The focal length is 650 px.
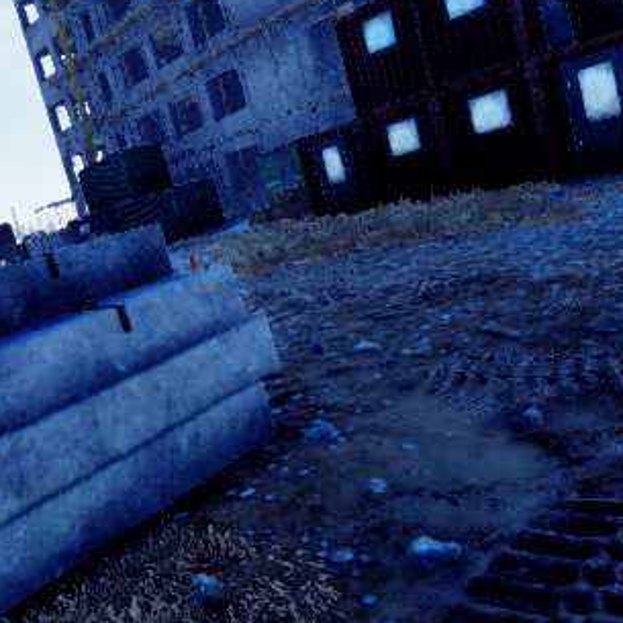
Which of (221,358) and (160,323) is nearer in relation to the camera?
(160,323)

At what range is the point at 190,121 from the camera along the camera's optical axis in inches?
1688

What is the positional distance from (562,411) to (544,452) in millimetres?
535

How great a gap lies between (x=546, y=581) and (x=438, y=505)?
0.68 m

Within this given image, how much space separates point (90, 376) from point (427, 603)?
1970mm

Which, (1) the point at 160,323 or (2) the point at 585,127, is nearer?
(1) the point at 160,323

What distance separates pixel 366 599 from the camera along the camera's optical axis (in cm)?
264

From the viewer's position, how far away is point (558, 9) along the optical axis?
14644 millimetres

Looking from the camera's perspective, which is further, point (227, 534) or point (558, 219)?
point (558, 219)

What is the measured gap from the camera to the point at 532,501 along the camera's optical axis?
3.01 metres

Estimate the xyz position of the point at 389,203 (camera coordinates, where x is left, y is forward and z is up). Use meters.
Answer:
(-2.02, 17.63, 2.96)

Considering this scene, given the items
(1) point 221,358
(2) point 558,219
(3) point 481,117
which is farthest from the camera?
(3) point 481,117

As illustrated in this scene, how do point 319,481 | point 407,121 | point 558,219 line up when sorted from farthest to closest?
1. point 407,121
2. point 558,219
3. point 319,481

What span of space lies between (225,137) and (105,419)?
96.7 ft

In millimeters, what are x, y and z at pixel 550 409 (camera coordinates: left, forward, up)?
(-1299, 3789, -525)

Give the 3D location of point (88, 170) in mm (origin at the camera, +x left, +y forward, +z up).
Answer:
(12592, 35312, 7982)

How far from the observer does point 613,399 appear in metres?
4.02

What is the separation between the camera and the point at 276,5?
28.5 m

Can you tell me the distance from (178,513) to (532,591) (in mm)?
1864

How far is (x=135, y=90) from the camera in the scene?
1520 inches

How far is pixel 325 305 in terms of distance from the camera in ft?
25.6

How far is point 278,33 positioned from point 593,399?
2841 cm

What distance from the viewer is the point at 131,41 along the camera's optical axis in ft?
122
